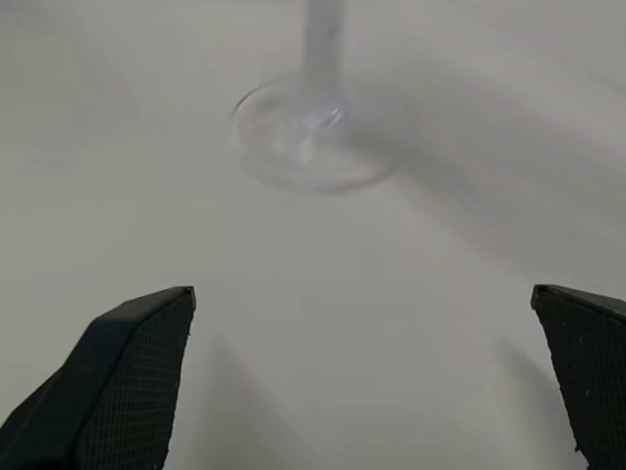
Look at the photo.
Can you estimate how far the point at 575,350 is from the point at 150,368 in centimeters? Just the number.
7.0
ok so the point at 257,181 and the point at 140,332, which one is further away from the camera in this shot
point at 257,181
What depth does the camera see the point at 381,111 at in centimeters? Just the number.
21.1
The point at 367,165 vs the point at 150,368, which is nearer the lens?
point at 150,368
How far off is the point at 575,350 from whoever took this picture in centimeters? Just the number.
8.6
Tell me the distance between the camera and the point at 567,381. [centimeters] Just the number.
8.9
